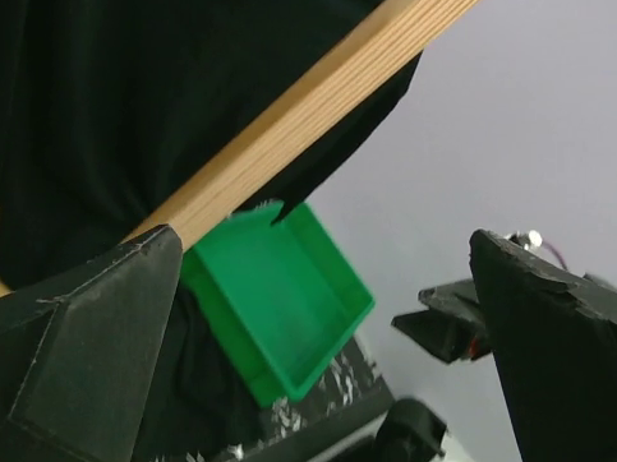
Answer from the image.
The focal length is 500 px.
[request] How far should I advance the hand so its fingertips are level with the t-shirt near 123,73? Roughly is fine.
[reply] ~8 in.
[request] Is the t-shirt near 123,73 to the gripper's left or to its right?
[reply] Left.
